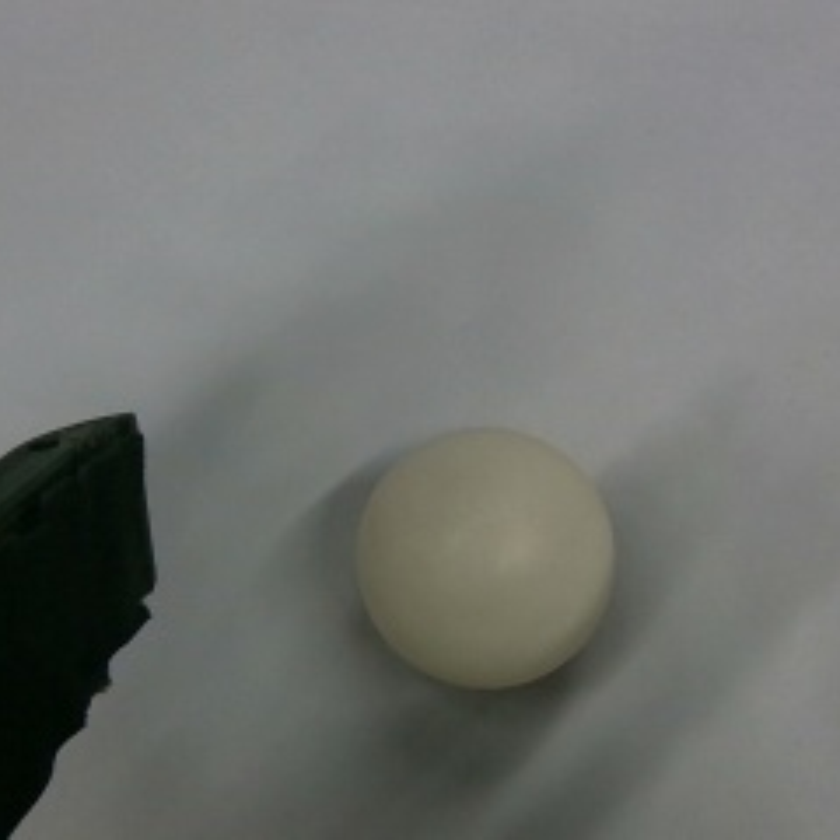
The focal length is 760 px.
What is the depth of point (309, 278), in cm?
15.9
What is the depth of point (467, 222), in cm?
16.4
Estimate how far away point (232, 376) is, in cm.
15.2
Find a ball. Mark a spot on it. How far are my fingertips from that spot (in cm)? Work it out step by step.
Where the fingertips would meet: at (506, 470), depth ≈ 11.4 cm
Ball: at (484, 526), depth ≈ 10.7 cm
Forward = object depth − fingertip depth = 10.7 − 11.4 = -0.7 cm
Right of the fingertips ≈ -0.4 cm
Down from the fingertips ≈ 0.7 cm
Straight-line distance = √(forward² + right² + down²) = √((-0.7)² + (-0.4)² + 0.7²) = 1.1 cm
